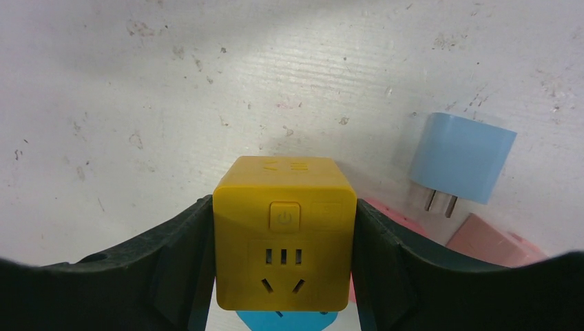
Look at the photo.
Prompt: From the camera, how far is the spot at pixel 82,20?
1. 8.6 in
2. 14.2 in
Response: 1.

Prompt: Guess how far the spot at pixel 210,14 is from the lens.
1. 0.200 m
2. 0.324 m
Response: 1.

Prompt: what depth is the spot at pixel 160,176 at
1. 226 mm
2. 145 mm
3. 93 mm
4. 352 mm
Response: 1.

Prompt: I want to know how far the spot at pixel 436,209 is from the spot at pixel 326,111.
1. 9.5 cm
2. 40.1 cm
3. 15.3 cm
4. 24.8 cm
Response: 1.

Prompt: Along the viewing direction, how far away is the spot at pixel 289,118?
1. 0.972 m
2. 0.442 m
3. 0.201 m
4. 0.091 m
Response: 3.

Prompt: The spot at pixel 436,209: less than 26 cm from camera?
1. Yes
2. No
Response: 1.

